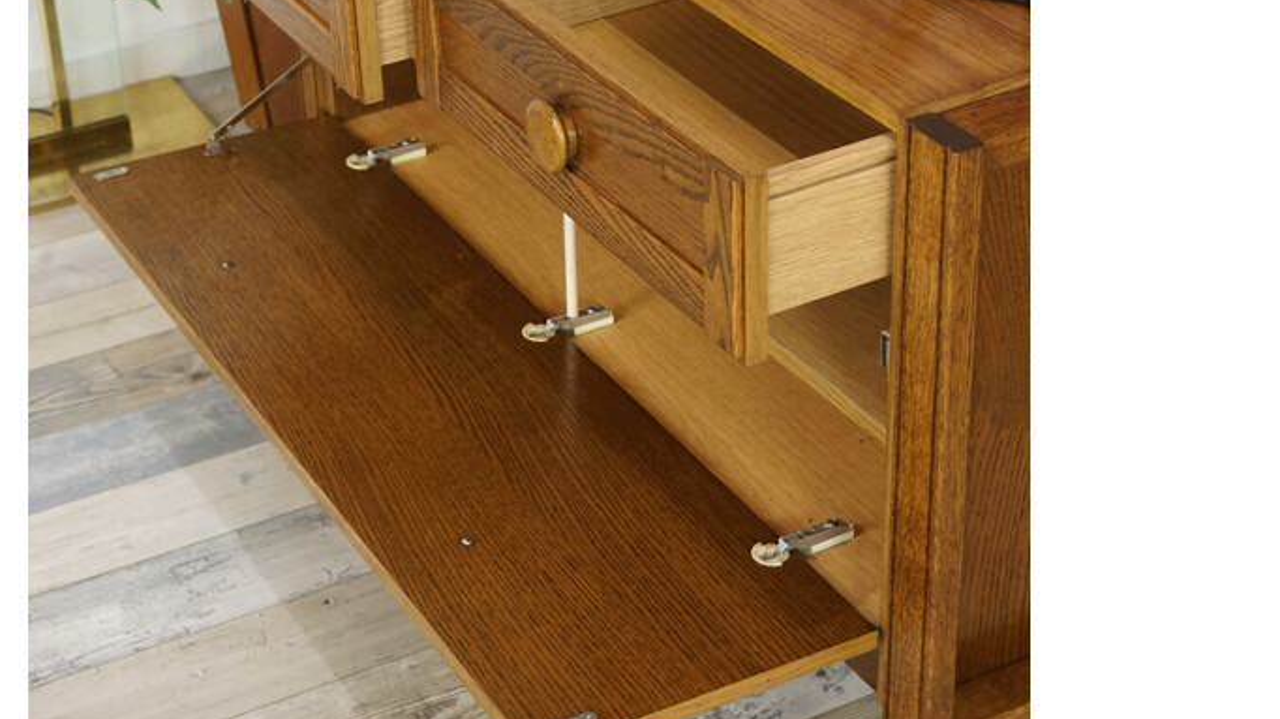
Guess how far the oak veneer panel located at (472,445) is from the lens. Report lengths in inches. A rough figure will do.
111 in

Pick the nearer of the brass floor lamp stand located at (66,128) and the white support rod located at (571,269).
The white support rod

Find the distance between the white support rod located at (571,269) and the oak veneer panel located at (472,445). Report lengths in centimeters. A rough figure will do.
27 cm

